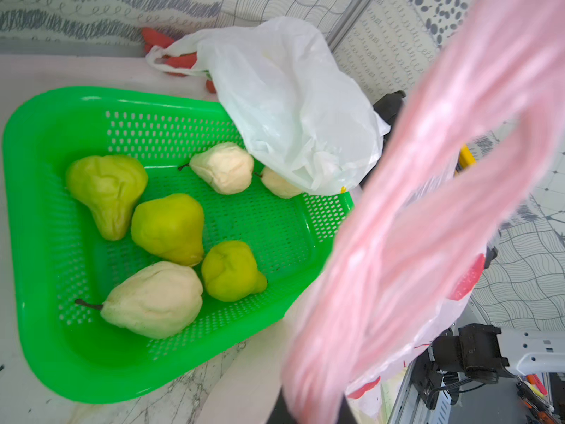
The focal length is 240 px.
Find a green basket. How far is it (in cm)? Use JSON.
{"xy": [96, 363], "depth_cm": 17.8}
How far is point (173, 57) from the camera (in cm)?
38.9
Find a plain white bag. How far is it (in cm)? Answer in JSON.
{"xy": [313, 130], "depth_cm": 36.1}
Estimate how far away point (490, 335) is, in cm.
43.3
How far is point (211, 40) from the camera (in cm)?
33.0
